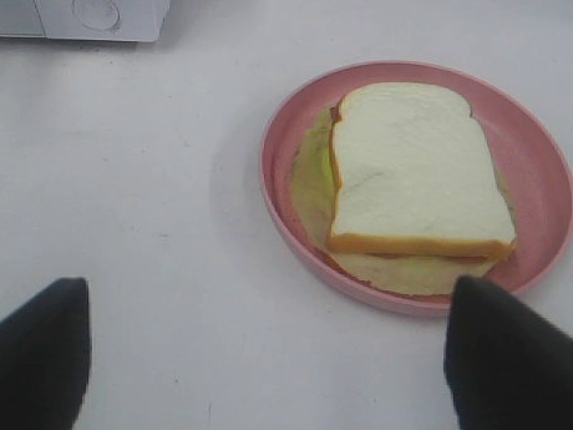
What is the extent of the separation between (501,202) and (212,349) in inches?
7.69

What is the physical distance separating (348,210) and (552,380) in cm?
29.2

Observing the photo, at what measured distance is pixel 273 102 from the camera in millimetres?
497

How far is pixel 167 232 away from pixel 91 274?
0.056m

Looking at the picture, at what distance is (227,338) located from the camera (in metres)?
0.383

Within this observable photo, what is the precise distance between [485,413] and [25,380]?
0.240 feet

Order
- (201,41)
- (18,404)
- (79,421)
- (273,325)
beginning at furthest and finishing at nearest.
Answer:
1. (201,41)
2. (273,325)
3. (79,421)
4. (18,404)

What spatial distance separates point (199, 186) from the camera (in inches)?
17.54

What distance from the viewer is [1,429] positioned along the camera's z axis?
0.277ft

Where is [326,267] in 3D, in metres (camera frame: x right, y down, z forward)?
(0.024, 0.031, 0.379)

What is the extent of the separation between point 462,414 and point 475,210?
0.277 meters

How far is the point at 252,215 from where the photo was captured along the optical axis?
0.434m

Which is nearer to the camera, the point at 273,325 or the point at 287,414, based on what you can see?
the point at 287,414

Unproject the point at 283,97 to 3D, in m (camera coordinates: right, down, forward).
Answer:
(-0.002, -0.095, 0.501)

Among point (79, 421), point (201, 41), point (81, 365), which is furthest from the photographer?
point (201, 41)

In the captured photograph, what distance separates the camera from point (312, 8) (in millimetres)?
570

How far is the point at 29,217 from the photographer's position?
42.5cm

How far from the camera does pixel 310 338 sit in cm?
38.5

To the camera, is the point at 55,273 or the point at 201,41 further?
the point at 201,41

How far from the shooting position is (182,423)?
0.354 metres

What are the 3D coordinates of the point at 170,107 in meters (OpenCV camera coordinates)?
(-0.093, -0.085, 0.488)

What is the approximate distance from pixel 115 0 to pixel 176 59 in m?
0.072

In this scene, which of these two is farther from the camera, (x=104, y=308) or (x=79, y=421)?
(x=104, y=308)
